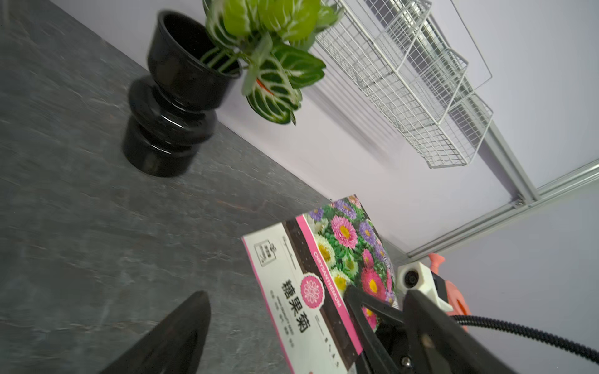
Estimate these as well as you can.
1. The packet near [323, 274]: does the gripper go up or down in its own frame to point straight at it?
Down
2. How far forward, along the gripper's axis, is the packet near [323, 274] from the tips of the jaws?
Approx. 5.7cm
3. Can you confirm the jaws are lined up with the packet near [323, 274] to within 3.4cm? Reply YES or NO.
NO
